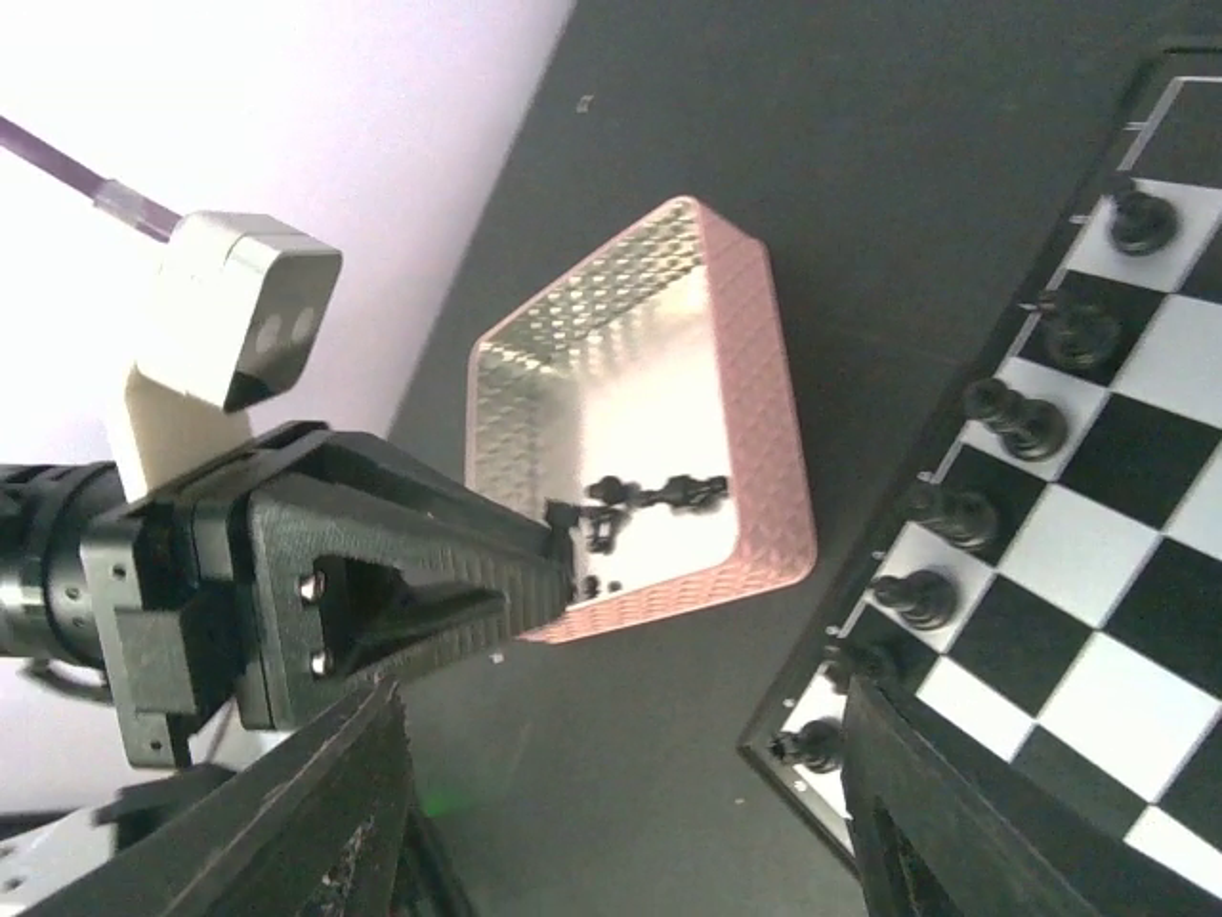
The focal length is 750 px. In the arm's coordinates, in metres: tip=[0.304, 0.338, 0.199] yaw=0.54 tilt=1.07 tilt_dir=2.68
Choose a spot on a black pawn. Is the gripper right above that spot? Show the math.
Black pawn: pixel (1028, 425)
Going straight down, the gripper lands at: (1056, 740)
Error right in the picture ≈ 0.015 m (as if seen from straight overhead; perspective puts the point's pixel left of the landing spot)
Error up in the picture ≈ 0.085 m
Picture right, in the arm's axes = (cos(yaw), sin(yaw)) = (cos(0.54), sin(0.54)) = (0.858, 0.514)
Picture up, in the arm's axes = (-sin(yaw), cos(yaw)) = (-0.514, 0.858)
Move = error right * picture right + error up * picture up = 0.015 * (0.858, 0.514) + 0.085 * (-0.514, 0.858) = (-0.031, 0.081) m
Goal = tip + move = (0.304, 0.338) + (-0.031, 0.081) = (0.273, 0.419) m
Length of the move = sqrt((-0.031)^2 + 0.081^2) = 0.087 m
Lined up (within 0.02 m)? 0.087 >= 0.02, so no
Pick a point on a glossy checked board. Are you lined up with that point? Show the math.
Glossy checked board: pixel (1072, 658)
Going straight down, the gripper lands at: (1056, 740)
Error right in the picture ≈ 0.008 m
Error up in the picture ≈ 0.022 m
Picture right, in the arm's axes = (cos(yaw), sin(yaw)) = (cos(0.54), sin(0.54)) = (0.858, 0.514)
Picture up, in the arm's axes = (-sin(yaw), cos(yaw)) = (-0.514, 0.858)
Move = error right * picture right + error up * picture up = 0.008 * (0.858, 0.514) + 0.022 * (-0.514, 0.858) = (-0.004, 0.023) m
Goal = tip + move = (0.304, 0.338) + (-0.004, 0.023) = (0.300, 0.361) m
Length of the move = sqrt((-0.004)^2 + 0.023^2) = 0.023 m
Lined up (within 0.02 m)? 0.023 >= 0.02, so no
